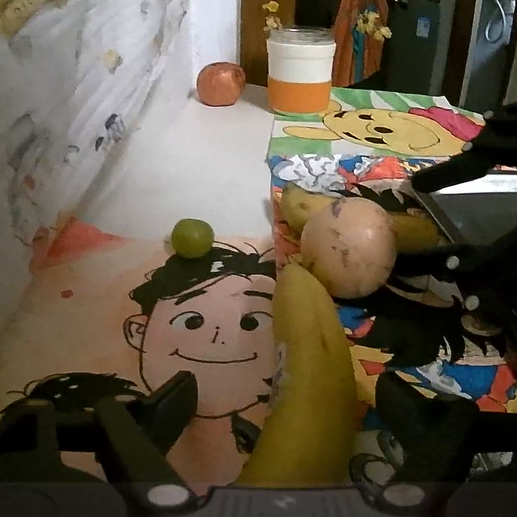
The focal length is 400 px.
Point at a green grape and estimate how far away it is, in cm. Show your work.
Position in the image: (193, 236)
Endpoints: (171, 233), (212, 243)
Apparent size = sqrt((212 - 171)^2 + (243 - 233)^2) = 42 px
Real size: about 2.6 cm
Depth = focal length * real size / apparent size = 400 * 2.6 / 42 = 24.8 cm
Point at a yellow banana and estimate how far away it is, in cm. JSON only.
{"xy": [304, 445], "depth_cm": 12.0}
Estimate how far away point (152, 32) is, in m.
0.255
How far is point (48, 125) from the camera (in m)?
0.161
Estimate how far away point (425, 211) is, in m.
0.302
